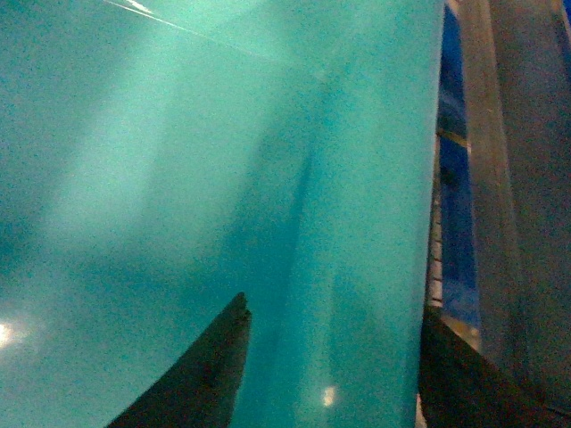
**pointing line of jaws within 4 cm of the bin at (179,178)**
no

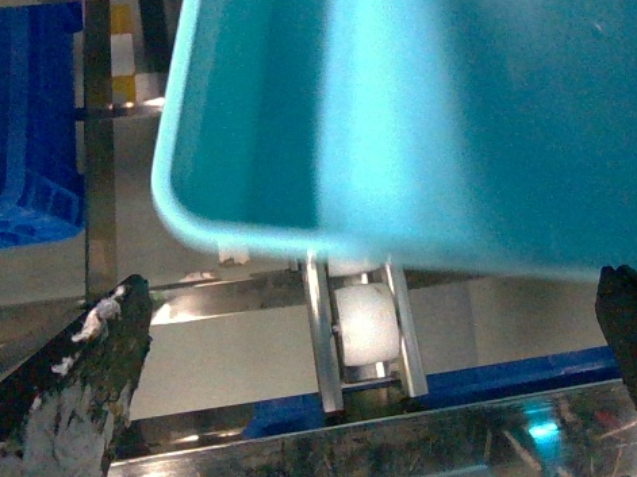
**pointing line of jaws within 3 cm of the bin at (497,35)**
no

